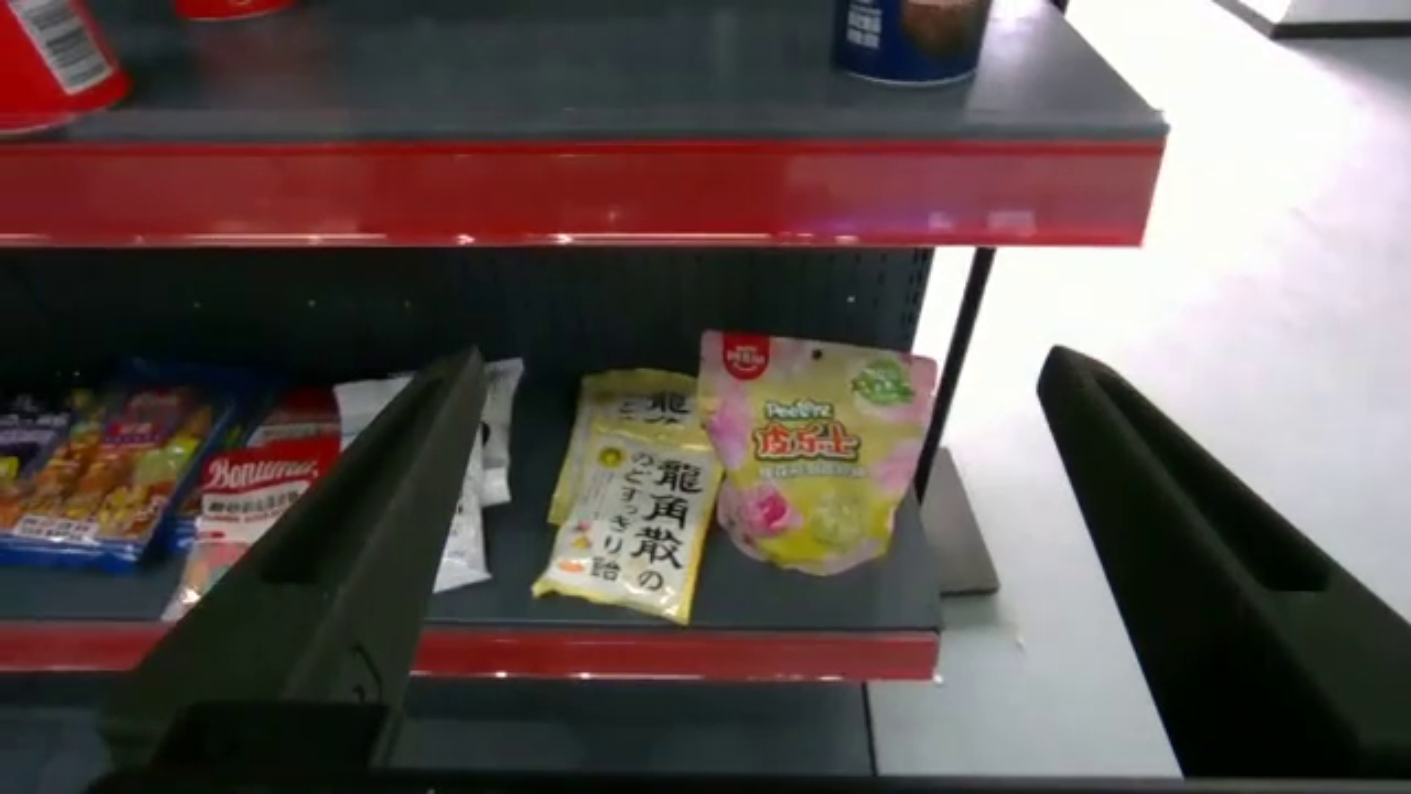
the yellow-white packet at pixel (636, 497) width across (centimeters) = 11.4
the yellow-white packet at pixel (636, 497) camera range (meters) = 0.641
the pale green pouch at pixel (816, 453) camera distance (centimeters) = 54.7
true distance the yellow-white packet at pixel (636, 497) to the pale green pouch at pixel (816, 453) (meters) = 0.180
